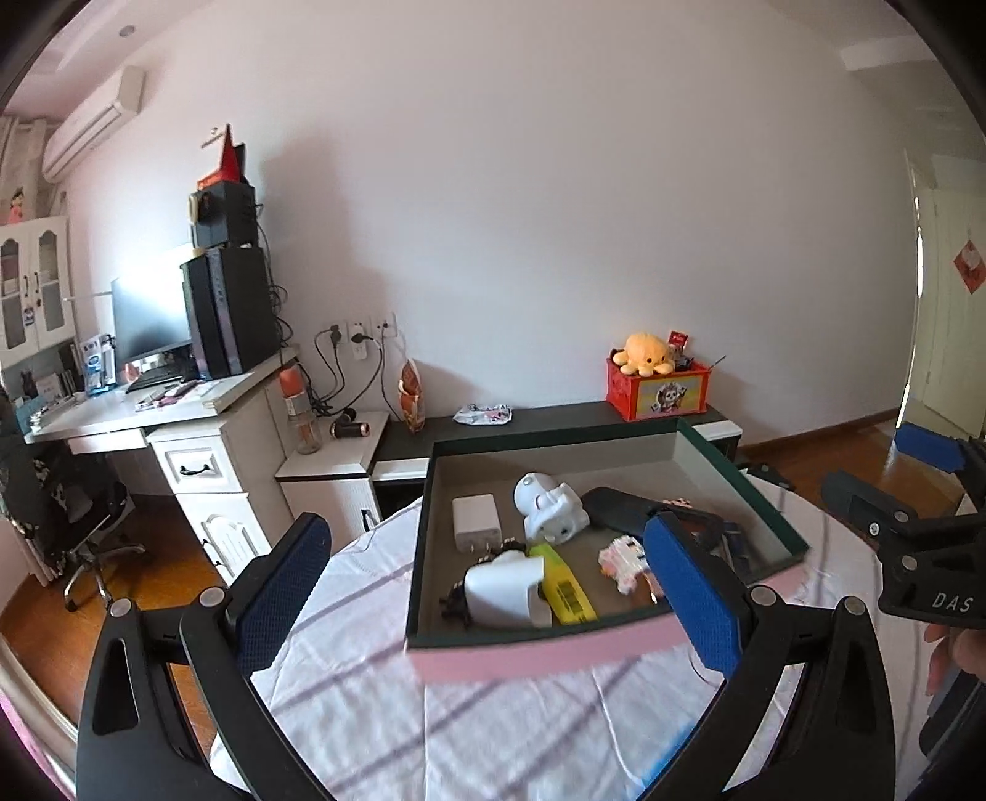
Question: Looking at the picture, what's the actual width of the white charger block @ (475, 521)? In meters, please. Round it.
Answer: 0.04 meters

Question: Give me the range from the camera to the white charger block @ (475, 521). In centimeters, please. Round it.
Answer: 31 centimeters

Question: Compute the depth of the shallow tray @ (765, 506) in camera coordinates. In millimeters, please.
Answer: 238 millimeters

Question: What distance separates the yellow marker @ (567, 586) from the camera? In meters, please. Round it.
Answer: 0.25 meters

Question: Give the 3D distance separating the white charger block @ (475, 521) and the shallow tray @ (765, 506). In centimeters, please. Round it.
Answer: 25 centimeters

